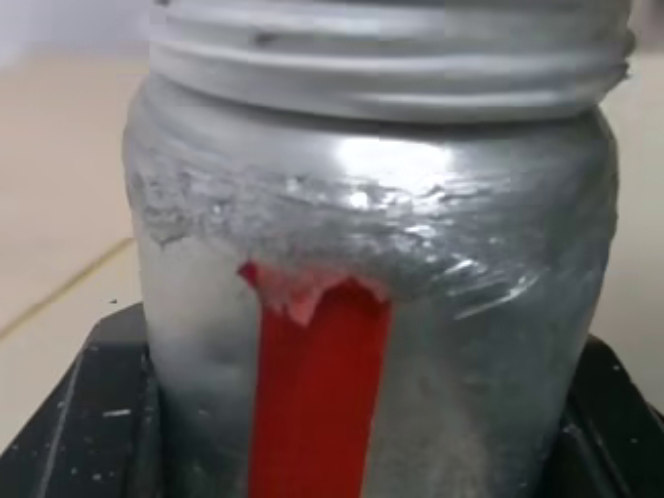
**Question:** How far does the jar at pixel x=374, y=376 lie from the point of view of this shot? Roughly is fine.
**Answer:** ~6 cm

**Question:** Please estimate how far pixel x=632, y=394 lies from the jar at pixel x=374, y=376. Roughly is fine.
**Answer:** ~3 cm

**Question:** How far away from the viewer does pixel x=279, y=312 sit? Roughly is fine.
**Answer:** ~6 cm

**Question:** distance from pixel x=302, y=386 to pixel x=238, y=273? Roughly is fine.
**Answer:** ~1 cm

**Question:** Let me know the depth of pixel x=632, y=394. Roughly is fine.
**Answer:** ~7 cm

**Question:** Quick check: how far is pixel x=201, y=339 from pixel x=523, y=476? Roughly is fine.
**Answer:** ~3 cm

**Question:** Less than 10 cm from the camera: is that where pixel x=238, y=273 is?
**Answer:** Yes

